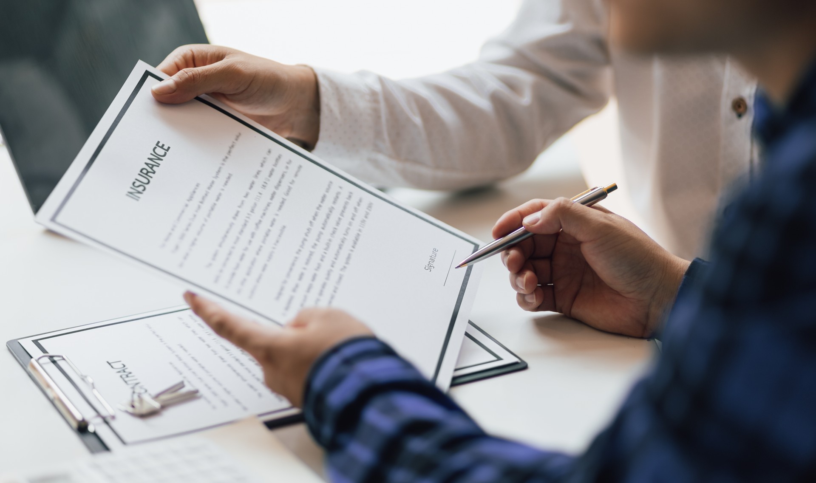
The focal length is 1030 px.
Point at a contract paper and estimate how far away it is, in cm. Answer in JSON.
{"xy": [188, 363], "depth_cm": 64.1}
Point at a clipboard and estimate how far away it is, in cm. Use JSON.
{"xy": [283, 420], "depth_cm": 59.5}
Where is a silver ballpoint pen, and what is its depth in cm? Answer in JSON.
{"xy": [525, 233], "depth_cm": 72.3}
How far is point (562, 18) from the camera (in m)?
0.950
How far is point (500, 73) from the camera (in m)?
0.944
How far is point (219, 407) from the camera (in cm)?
60.3
